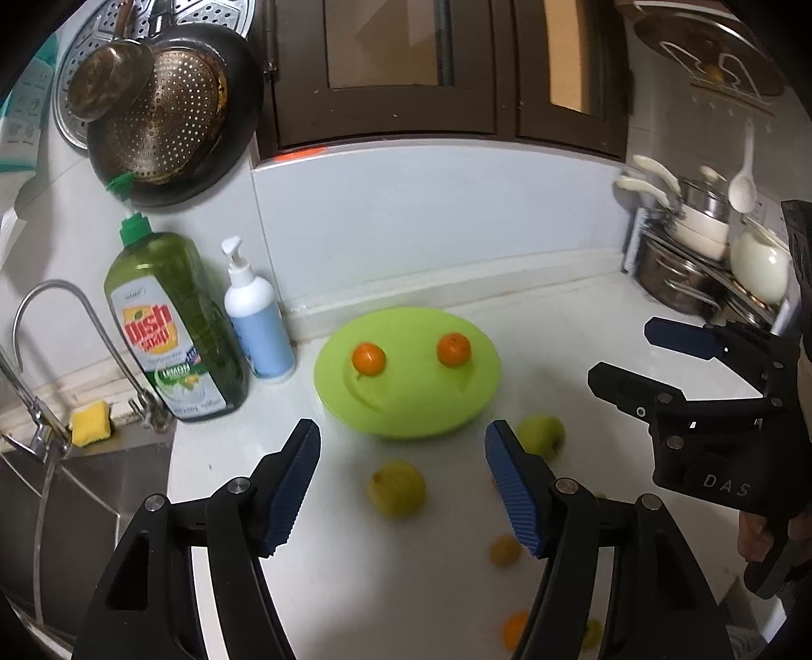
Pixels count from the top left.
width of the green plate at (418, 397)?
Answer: Around 0.22m, I'd say.
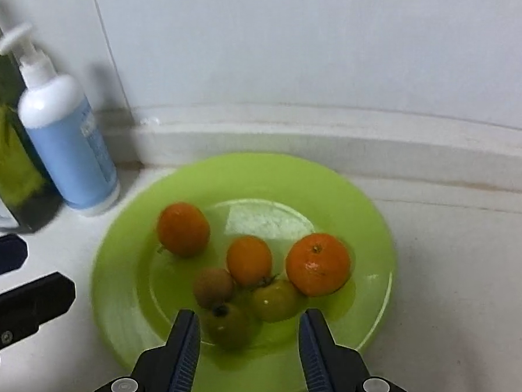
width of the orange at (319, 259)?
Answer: Around 0.04m, I'd say.
